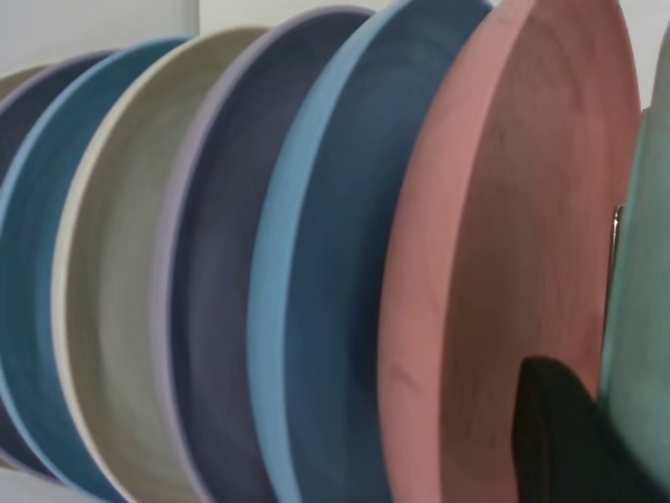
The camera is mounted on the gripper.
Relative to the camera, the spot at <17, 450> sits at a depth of 236 mm.
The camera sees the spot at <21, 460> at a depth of 237 mm.
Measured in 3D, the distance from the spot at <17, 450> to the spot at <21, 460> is 4 mm.
